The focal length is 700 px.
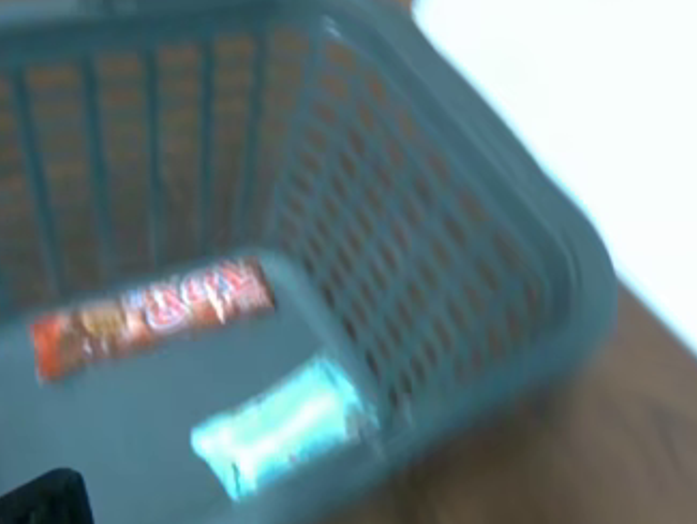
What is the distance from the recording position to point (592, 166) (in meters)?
0.711

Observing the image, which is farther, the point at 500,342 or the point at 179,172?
the point at 179,172

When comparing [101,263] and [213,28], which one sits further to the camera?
[101,263]

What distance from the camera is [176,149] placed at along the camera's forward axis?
486 mm

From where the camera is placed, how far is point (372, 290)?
20.29 inches

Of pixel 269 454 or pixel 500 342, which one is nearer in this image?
pixel 500 342

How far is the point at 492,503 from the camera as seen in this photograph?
1.808ft

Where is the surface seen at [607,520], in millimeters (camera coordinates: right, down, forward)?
(217, 216, 561)

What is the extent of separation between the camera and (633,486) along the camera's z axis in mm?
584

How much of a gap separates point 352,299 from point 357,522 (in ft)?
0.548

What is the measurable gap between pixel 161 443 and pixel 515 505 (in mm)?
279

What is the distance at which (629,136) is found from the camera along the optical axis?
0.664 meters

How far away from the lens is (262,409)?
0.519 m

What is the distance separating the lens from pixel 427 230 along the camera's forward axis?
44.2 cm

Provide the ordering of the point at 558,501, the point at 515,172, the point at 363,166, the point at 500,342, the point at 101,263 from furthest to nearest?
the point at 558,501 > the point at 101,263 > the point at 363,166 > the point at 500,342 > the point at 515,172

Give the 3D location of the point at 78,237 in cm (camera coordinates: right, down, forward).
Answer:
(-18.3, -1.7, 49.5)

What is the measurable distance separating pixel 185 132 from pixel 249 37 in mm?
77

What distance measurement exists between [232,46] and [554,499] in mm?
427

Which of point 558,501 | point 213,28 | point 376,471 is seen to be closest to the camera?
point 376,471

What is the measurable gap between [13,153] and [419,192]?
238 millimetres

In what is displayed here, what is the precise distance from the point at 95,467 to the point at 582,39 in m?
0.563

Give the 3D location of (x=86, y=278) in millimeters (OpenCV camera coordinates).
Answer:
(-190, 12, 529)

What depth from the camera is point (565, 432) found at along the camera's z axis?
603mm
